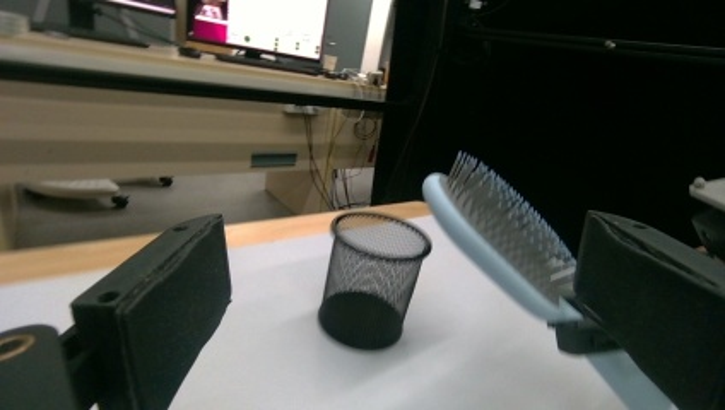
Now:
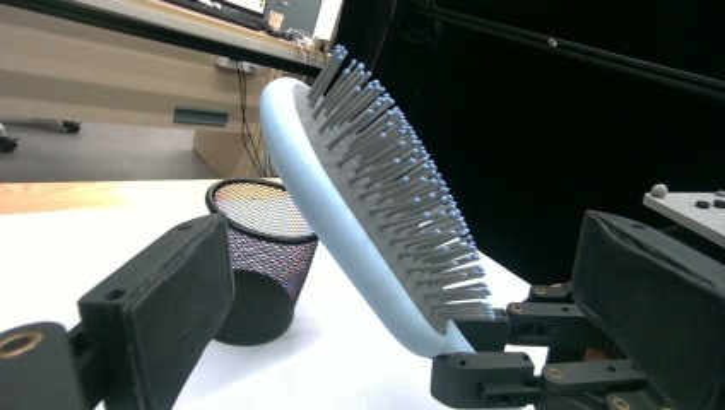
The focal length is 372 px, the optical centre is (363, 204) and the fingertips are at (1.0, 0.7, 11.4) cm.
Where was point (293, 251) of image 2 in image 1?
[403, 270]
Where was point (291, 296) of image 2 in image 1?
[400, 309]
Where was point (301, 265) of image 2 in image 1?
[410, 281]
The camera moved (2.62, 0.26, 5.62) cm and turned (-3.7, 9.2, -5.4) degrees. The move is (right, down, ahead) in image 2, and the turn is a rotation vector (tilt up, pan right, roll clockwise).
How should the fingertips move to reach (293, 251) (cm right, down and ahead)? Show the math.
Same point in image 1: (403, 270)
Lens distortion: small
With the camera's turn undone = (403, 270) rotated by (3.7, -9.2, 5.4) degrees = (338, 246)
Shift in x = 338 - 293 = 45 px
Pixels from centre = 338 - 363 = -25 px
Depth = (focal length · move right - pixels from centre · move ahead) / shift = (372 · 2.62 - (-25) · 5.62) / 45 = (974.64 - (-140.5)) / 45 = 1115.14 / 45 = 24.8 cm
Right of the camera = (x - centre x) · depth / focal length = (293 - 363) · 24.8 / 372 = -4.7 cm
Down from the camera = (y - centre y) · depth / focal length = (251 - 204) · 24.8 / 372 = 3.1 cm
From the fingertips = (right, down, depth) - fingertips = (-4.7, 3.1, 24.8) - (1.0, 0.7, 11.4) = (-5.7, 2.4, 13.4) cm
Between the fingers? no
